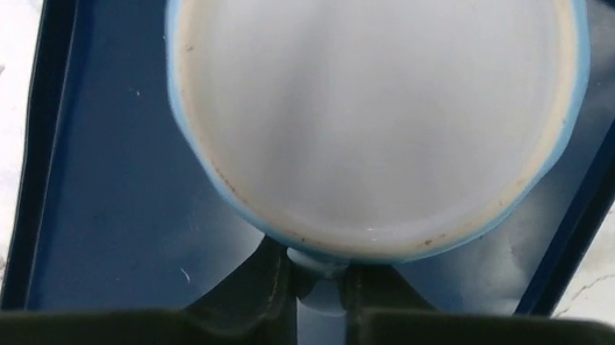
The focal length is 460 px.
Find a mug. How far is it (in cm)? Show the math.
Pixel: (379, 42)
Edges: (167, 76), (587, 76)
Apparent size = 587 - 167 = 420 px
Actual size: about 7.7 cm
Depth = focal length * actual size / apparent size = 460 * 7.7 / 420 = 8.4 cm
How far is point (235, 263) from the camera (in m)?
0.20
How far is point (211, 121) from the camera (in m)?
0.09
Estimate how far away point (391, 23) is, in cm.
8.1
